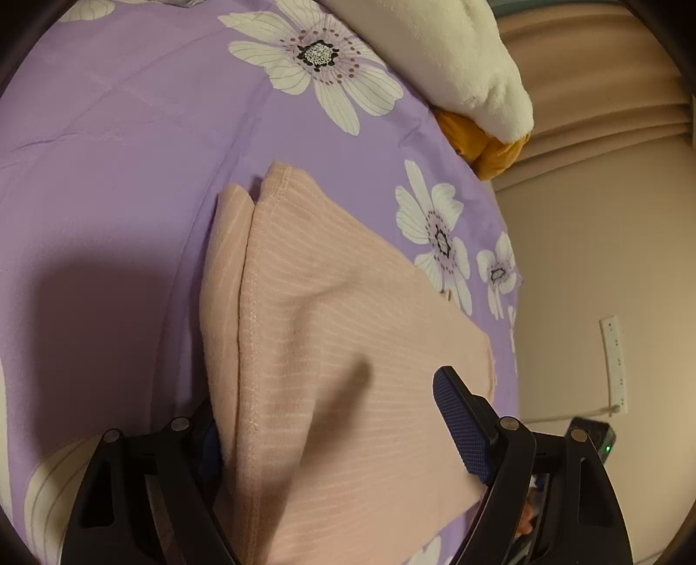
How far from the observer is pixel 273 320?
106 mm

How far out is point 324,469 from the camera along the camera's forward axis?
10.3 cm

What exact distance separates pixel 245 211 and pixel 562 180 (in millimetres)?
1654

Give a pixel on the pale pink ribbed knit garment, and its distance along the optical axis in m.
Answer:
(348, 348), 0.139 m

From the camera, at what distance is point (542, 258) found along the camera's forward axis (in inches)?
40.47

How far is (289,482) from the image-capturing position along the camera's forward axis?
0.273 feet

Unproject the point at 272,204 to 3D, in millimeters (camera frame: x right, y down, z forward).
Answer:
(-36, -45, 120)

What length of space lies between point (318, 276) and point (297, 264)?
0.015 m

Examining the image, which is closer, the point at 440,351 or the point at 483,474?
the point at 483,474

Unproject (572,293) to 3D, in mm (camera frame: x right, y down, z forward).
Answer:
(997, -24, 879)

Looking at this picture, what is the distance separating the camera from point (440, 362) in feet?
0.740

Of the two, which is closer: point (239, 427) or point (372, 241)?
point (239, 427)

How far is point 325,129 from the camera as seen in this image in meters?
0.205

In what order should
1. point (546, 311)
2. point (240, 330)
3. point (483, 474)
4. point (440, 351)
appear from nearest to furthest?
point (483, 474) → point (240, 330) → point (440, 351) → point (546, 311)

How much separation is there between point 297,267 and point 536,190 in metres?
1.577

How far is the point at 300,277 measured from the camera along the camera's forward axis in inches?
5.02

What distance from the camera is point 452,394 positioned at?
0.309ft

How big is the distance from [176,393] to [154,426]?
0.64 inches
